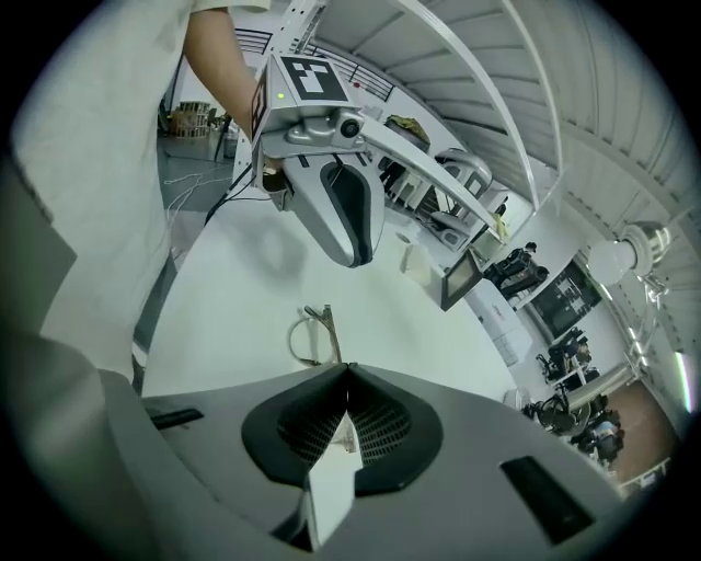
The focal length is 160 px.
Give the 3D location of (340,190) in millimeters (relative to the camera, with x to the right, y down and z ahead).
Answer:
(-11, -92, 156)

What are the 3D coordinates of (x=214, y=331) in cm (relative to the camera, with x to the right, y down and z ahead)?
(-13.5, 5.0, 13.2)

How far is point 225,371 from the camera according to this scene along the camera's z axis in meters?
0.114

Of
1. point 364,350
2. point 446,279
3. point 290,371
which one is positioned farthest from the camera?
point 446,279

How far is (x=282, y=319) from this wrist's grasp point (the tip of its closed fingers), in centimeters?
9.8

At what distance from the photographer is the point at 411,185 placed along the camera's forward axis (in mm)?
3310

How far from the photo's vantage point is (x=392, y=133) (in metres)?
0.380

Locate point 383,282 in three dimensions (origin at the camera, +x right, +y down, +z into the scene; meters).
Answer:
(0.060, 0.003, 0.301)

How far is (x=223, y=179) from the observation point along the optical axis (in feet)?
4.348

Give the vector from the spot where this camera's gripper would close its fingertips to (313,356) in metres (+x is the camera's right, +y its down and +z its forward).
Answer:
(-0.032, 0.026, 0.053)

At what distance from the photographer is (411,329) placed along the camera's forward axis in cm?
24.6

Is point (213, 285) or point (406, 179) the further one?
point (406, 179)

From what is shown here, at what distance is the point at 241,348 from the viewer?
0.441ft

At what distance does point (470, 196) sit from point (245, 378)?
3.202ft

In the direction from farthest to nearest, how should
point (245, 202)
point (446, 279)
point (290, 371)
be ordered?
point (446, 279), point (245, 202), point (290, 371)

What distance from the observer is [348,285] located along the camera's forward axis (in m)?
0.255

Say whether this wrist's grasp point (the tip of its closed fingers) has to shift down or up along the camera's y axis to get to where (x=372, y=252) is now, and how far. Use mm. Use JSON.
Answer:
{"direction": "up", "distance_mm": 76}

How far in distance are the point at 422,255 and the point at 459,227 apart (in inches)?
45.62

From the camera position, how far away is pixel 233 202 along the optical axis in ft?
0.941

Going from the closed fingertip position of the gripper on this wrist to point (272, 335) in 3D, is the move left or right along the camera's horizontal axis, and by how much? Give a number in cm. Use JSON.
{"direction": "left", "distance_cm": 7.5}

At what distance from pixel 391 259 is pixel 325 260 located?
0.569 ft

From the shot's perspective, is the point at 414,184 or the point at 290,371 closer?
the point at 290,371

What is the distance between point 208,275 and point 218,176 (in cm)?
203.1

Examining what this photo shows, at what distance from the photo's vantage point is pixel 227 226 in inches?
9.19

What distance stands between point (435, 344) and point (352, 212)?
0.779ft

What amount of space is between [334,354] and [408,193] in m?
4.097

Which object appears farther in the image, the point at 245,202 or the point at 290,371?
the point at 245,202
